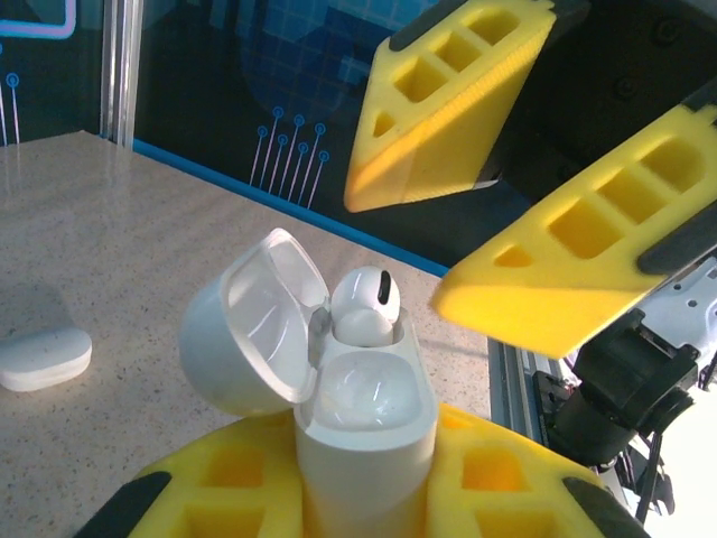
the lid seen at (241, 336) vs the spare case seen at (43, 359), which is further away
A. the lid B. the spare case
Answer: B
I need to know if the surface at (101, 489) is closer than 70 cm to the camera.
A. No B. Yes
Answer: B
camera to the surface at (243, 283) distance pls
A. 6.9 cm B. 13.5 cm
Answer: A
